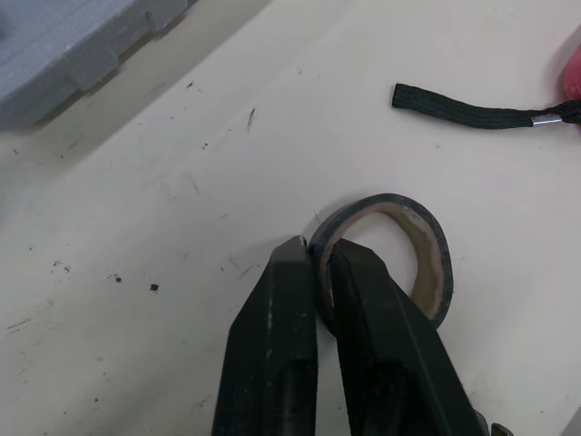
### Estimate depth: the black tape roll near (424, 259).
10.8cm

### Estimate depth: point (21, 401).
9.0cm

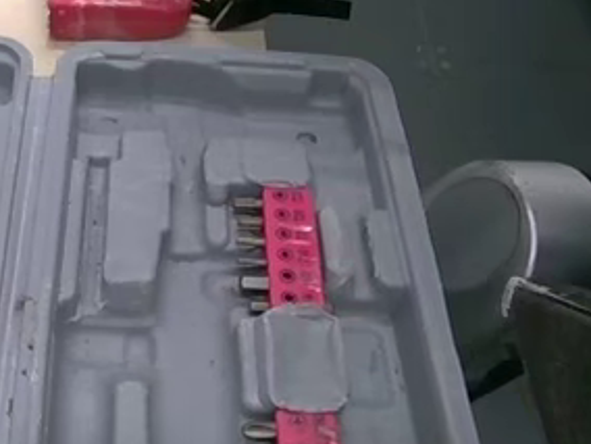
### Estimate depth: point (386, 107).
29.7cm

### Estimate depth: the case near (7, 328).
21.5cm

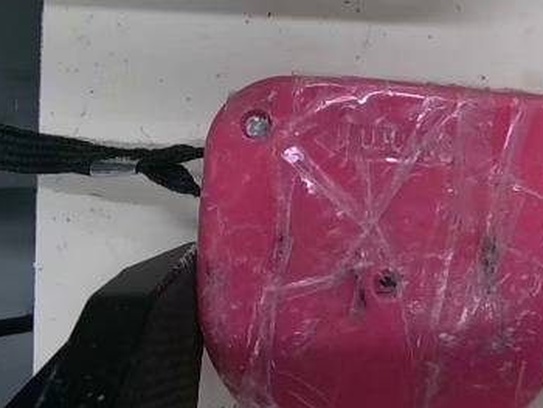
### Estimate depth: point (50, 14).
11.1cm

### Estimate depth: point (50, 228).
10.8cm

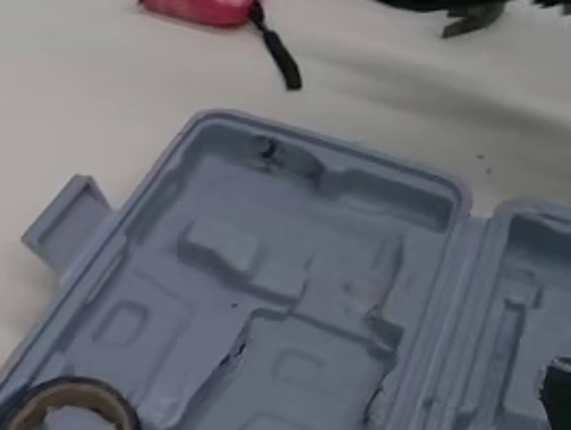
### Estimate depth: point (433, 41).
46.7cm

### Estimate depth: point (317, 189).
35.8cm

